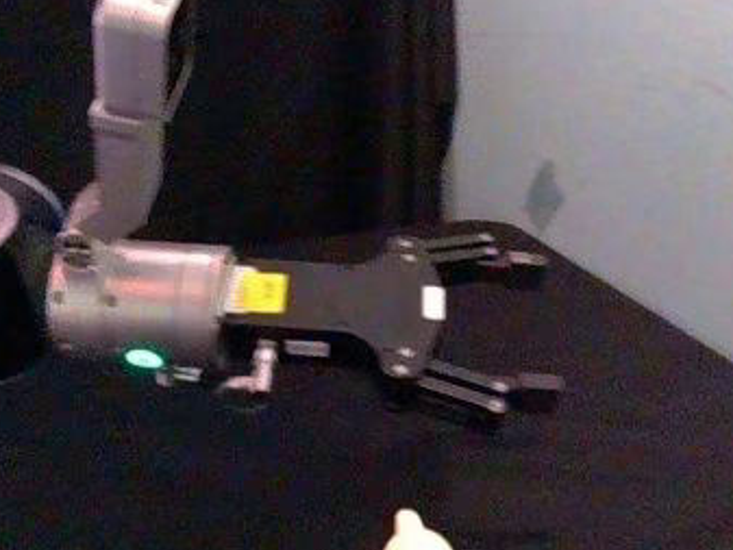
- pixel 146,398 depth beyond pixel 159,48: 0.29 m
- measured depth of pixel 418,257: 0.41 m
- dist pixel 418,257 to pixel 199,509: 0.19 m
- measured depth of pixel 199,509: 0.46 m
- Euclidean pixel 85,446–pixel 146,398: 0.06 m
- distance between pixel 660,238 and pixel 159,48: 0.50 m
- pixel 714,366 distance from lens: 0.60 m
